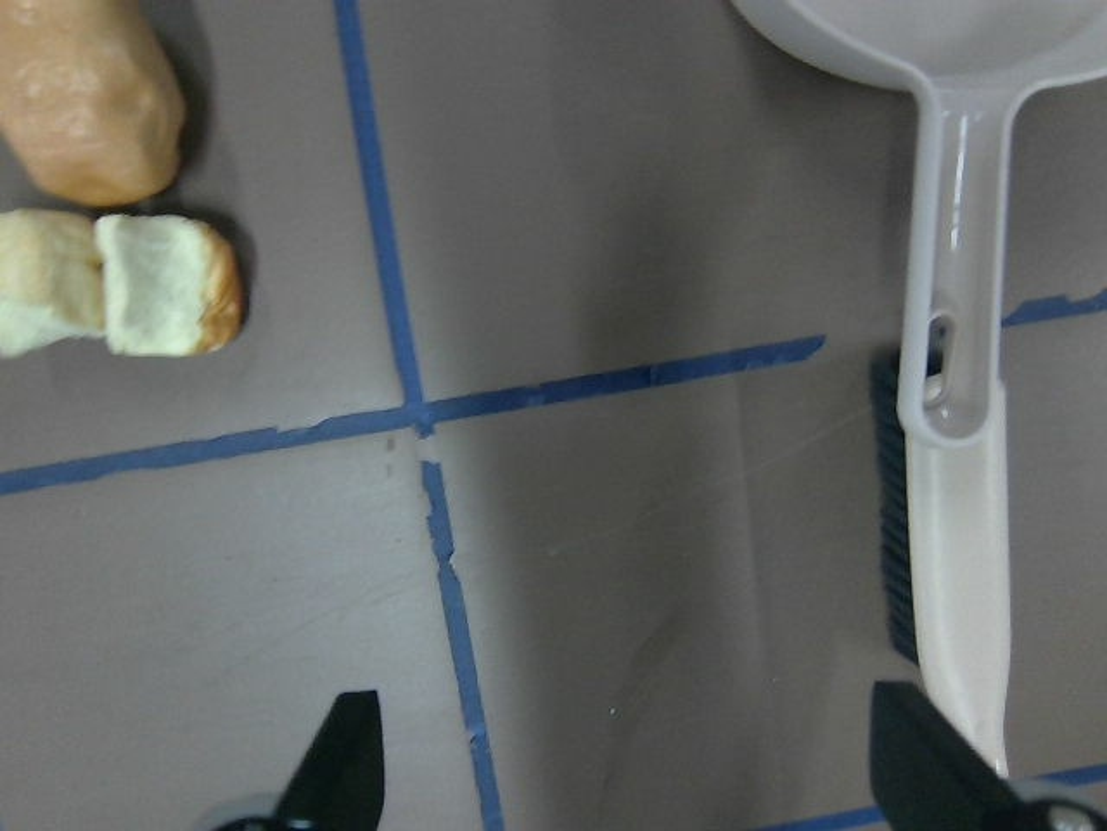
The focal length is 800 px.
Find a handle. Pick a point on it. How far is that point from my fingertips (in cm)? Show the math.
Where the fingertips would meet: pixel (620, 706), depth ≈ 16.0 cm
Handle: pixel (955, 269), depth ≈ 28.4 cm
Ahead = object depth − fingertip depth = 28.4 − 16.0 = 12.4 cm
Right of the fingertips ≈ 12.8 cm
Down from the fingertips ≈ -11.0 cm
Straight-line distance = √(ahead² + right² + down²) = √(12.4² + 12.8² + (-11.0)²) = 20.9 cm
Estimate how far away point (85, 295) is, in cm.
30.8
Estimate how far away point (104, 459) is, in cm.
35.9
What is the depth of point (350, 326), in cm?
35.2
